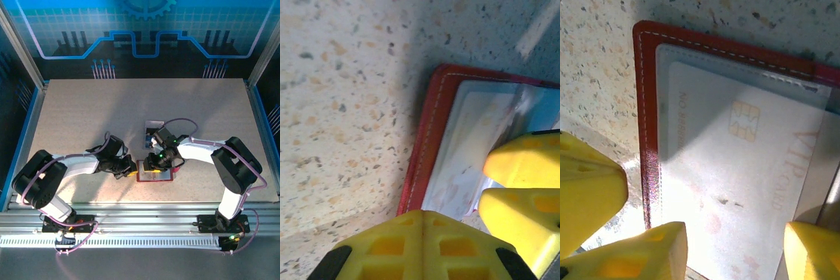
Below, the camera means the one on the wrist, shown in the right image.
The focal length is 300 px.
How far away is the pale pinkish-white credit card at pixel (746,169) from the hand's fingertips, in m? 0.022 m, roughly.
